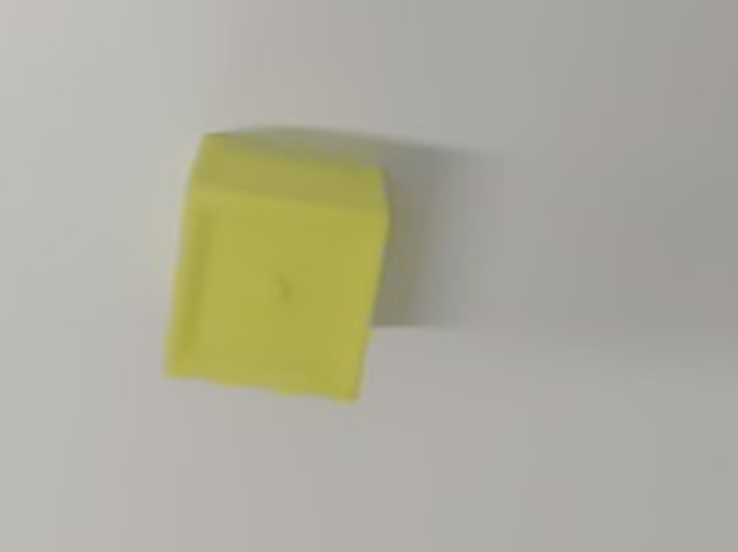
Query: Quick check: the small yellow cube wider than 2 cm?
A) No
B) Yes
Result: B
